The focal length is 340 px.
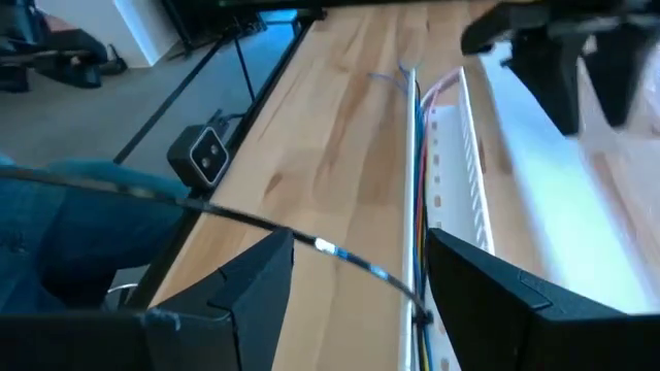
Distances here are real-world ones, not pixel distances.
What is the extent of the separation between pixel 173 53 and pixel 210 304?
279.9cm

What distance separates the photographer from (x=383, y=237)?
264 millimetres

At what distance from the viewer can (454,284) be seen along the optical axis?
85 millimetres

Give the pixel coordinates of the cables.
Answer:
(419, 242)

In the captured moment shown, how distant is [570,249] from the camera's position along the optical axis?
0.234 metres

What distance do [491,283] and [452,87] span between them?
0.355 metres

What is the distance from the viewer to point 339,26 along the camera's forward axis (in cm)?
52.9

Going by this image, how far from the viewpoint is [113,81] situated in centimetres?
227.7

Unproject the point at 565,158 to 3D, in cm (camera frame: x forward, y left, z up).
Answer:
(28.9, -20.4, 2.4)

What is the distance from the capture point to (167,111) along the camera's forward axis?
1.894 m

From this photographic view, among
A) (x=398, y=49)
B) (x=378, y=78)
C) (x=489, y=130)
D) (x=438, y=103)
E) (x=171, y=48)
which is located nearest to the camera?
(x=489, y=130)

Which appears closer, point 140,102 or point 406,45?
point 406,45

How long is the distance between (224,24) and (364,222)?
2.705 metres

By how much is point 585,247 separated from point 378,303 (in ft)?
0.493

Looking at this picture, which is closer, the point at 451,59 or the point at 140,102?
the point at 451,59

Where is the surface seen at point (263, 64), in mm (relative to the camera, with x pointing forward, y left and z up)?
(2077, 419, 757)

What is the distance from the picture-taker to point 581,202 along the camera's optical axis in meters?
0.258

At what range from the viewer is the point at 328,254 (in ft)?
0.852
